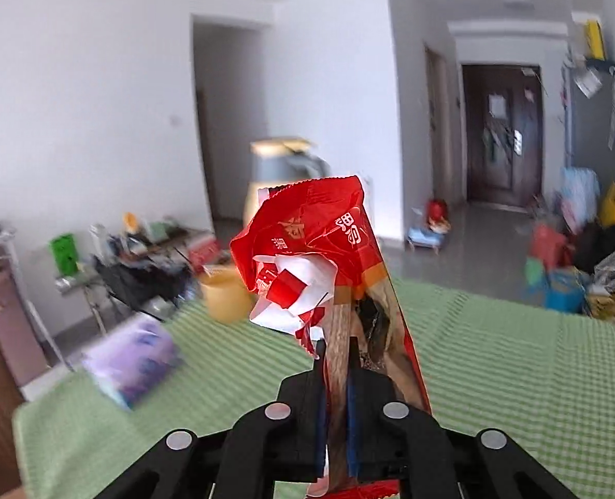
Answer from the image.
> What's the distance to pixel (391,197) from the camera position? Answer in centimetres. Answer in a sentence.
Relative to the camera, pixel (391,197) sits at a depth of 271.6 centimetres.
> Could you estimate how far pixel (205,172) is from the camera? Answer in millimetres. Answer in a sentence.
The camera sees pixel (205,172) at a depth of 4287 millimetres.
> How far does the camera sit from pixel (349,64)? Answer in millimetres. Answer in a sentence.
The range from the camera to pixel (349,64) is 2531 millimetres.
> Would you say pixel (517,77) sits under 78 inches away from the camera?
no
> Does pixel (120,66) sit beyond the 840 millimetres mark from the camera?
yes
